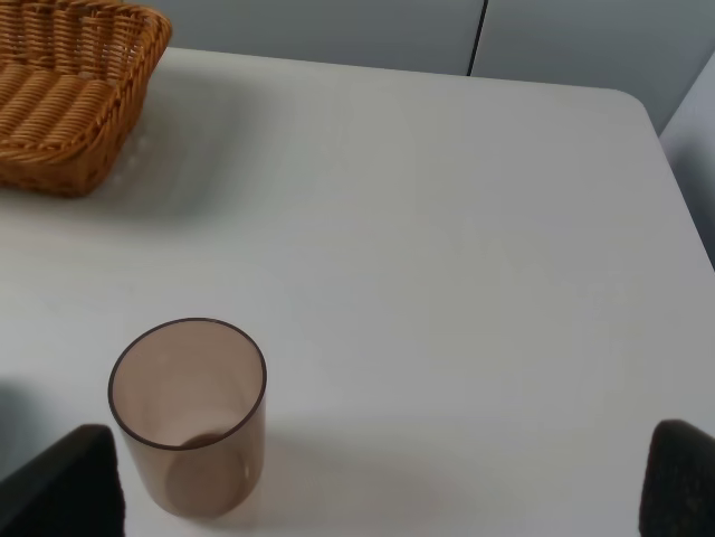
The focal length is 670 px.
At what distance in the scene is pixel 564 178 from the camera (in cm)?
57.7

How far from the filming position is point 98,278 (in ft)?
1.514

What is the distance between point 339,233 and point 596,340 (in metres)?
0.198

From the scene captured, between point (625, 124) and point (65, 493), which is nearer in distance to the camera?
point (65, 493)

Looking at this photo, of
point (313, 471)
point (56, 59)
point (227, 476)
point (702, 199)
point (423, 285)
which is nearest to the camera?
point (227, 476)

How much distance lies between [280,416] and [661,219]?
1.158 ft

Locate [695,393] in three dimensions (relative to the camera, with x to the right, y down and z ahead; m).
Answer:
(0.221, 0.078, 0.442)

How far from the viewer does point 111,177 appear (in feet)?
1.729

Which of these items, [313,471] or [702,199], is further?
[702,199]

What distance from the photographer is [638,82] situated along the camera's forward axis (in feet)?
2.495

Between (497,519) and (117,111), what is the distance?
0.370m

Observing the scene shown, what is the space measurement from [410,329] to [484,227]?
0.397ft

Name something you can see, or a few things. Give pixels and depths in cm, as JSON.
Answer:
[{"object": "brown cup", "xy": [190, 414], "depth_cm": 38.4}]

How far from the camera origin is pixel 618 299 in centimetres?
49.0

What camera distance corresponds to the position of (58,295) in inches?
17.66

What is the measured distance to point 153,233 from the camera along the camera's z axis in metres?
0.493

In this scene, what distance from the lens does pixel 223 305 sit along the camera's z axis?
45.5 cm

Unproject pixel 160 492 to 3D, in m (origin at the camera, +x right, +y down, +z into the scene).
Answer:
(-0.095, 0.107, 0.332)
